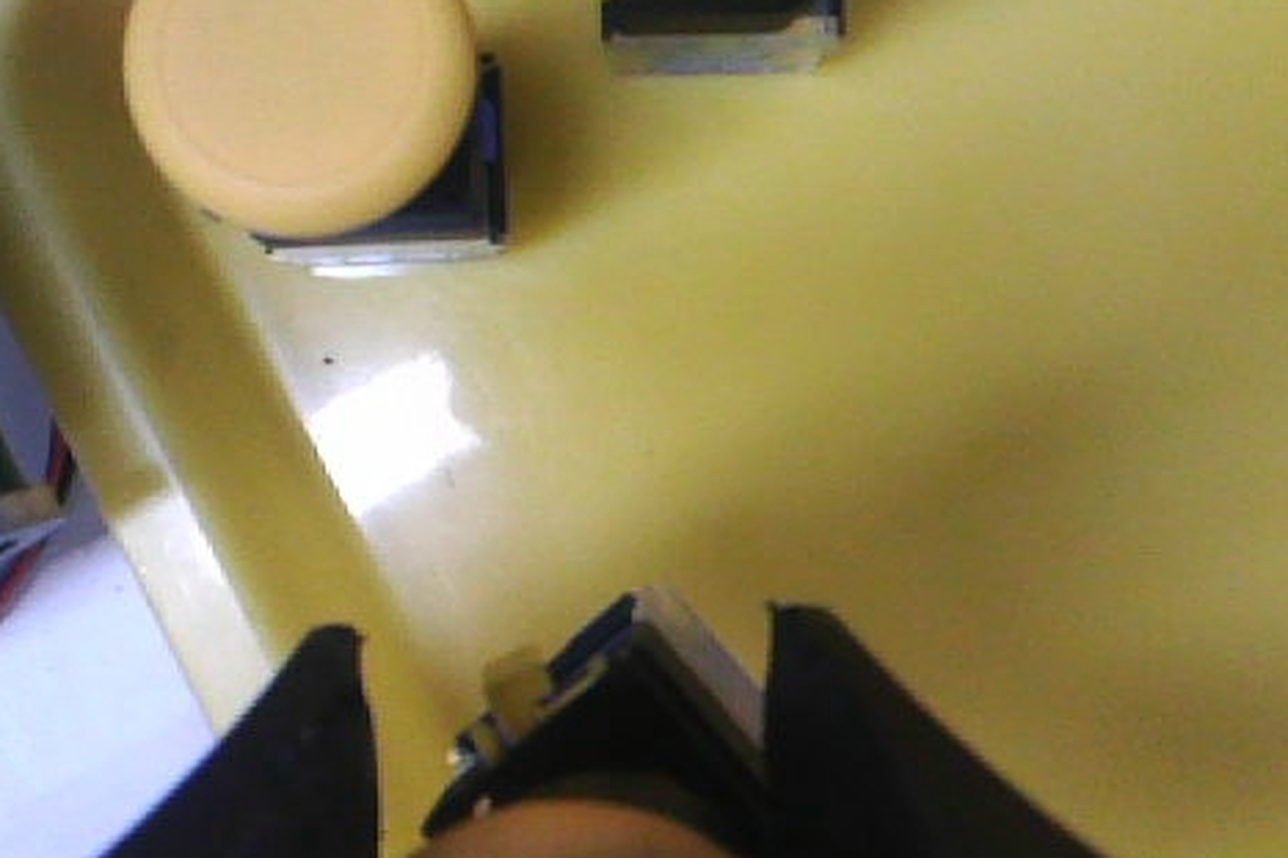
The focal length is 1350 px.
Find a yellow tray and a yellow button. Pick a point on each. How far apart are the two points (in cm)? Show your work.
Yellow tray: pixel (1010, 337), depth ≈ 22.1 cm
Yellow button: pixel (299, 34), depth ≈ 14.7 cm
Gap across the image ≈ 10.6 cm
Depth gap = 22.1 − 14.7 = 7.4 cm
Total distance = √(gap across the image² + depth gap²) = √(10.6² + 7.4²) = 12.9 cm
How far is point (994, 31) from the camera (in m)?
0.22
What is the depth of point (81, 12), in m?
0.20
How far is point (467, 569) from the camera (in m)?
0.22
